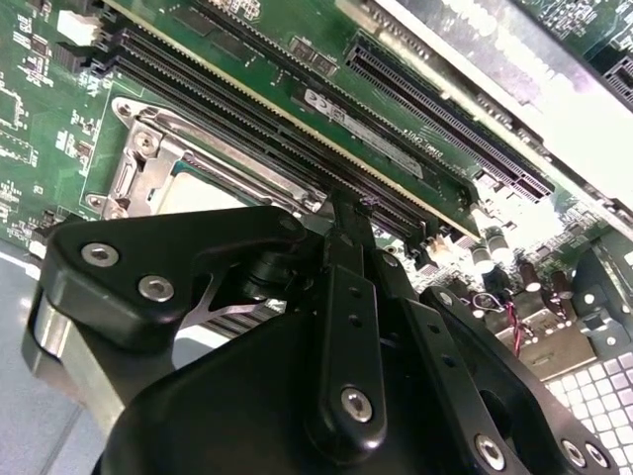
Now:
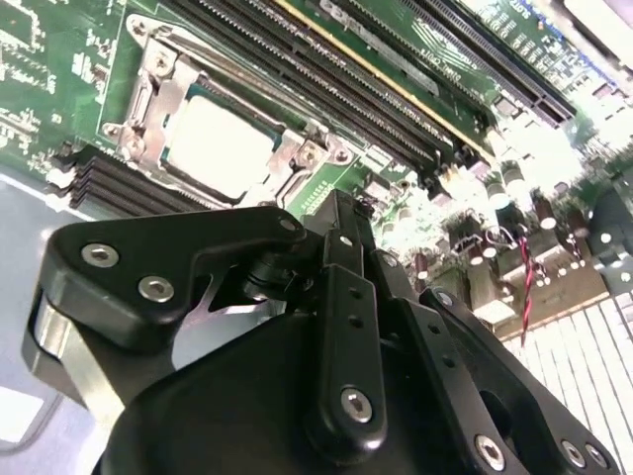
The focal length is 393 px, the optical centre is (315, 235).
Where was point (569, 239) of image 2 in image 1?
[553, 299]
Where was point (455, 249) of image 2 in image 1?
hidden
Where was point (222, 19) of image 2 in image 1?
[207, 102]
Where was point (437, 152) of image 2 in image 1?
[422, 223]
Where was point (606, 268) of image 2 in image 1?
[592, 331]
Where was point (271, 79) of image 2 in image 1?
[257, 156]
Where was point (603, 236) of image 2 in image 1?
[587, 296]
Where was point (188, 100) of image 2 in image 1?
[173, 176]
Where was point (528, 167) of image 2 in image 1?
[511, 234]
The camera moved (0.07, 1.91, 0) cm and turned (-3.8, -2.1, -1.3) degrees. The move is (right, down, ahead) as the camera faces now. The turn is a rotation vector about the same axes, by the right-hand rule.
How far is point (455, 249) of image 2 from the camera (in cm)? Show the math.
Match in image 1: hidden, so can't triangulate
Estimated depth: about 19.2 cm
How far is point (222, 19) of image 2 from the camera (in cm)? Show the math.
Match in image 1: (207, 102)
Lens distortion: small
With the camera's turn undone = (207, 102) rotated by (3.8, 2.1, 1.3) degrees = (223, 71)
Shift in y = 71 - 19 = 52 px
Pixels from centre = 71 - 235 = -164 px
Depth = (focal length * move down - pixels from centre * move ahead) / shift = (393 * 1.91 - (-164) * 0) / 52 = (750.63 - 0) / 52 = 750.63 / 52 = 14.4 cm
